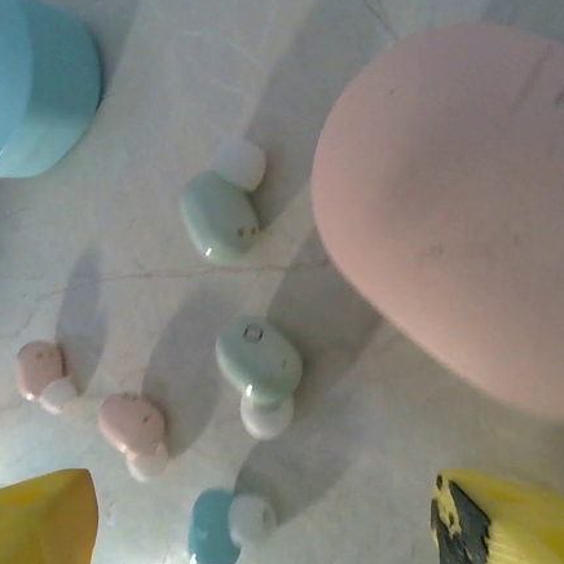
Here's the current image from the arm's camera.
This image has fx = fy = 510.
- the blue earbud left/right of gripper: left
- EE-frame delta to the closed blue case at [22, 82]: left 6.3 centimetres, up 6.6 centimetres and forward 7.7 centimetres
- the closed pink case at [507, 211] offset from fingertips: right 3.0 centimetres, up 5.5 centimetres and back 0.6 centimetres
